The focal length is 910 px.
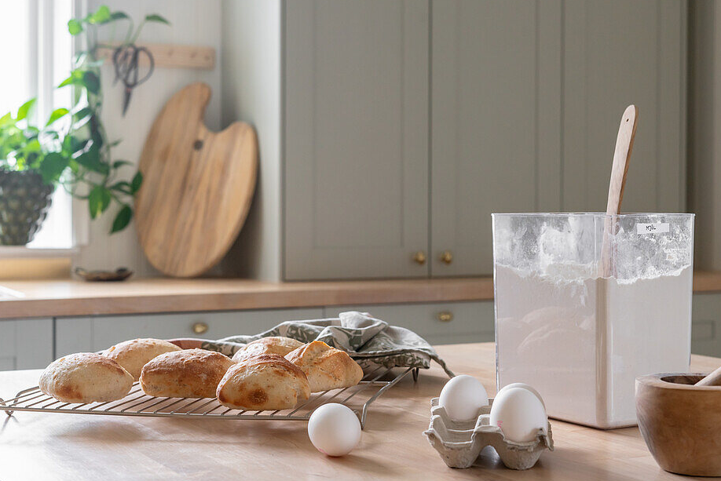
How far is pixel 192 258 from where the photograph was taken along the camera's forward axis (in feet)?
8.64

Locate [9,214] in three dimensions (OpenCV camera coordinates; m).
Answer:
(-0.99, -0.07, 2.59)

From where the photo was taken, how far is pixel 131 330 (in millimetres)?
2035

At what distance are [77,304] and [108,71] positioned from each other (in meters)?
1.00

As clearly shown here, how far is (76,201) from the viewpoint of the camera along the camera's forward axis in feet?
8.88

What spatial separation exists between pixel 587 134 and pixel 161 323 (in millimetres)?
1467

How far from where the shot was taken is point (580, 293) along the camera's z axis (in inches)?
29.2

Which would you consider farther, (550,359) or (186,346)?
(186,346)

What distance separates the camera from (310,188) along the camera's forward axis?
2469 mm

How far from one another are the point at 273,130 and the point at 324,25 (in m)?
0.32

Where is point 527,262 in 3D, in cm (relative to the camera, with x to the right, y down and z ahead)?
(15, 2, 79)

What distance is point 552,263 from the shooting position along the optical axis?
2.51 feet

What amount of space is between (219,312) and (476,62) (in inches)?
43.2

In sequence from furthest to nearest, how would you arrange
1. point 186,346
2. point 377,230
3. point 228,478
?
1. point 377,230
2. point 186,346
3. point 228,478

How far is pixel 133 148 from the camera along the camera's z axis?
9.05 ft

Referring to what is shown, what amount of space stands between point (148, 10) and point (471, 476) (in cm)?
245

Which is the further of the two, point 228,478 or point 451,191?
point 451,191

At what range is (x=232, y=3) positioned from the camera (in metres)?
2.77

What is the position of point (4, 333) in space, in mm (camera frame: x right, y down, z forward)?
(-749, 197, 1919)

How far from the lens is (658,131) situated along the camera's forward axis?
2930 mm

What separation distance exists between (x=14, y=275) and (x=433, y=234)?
1216 millimetres

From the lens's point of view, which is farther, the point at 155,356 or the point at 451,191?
the point at 451,191

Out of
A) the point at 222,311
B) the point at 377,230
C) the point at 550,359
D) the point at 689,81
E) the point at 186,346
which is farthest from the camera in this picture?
the point at 689,81
